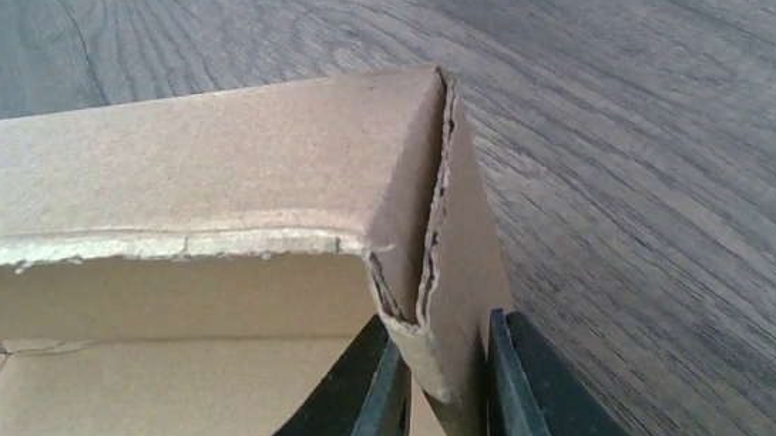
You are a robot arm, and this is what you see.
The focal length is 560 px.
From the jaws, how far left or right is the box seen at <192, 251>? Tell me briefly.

Probably 30 mm left.

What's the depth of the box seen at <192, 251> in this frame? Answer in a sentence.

Its depth is about 66 mm.

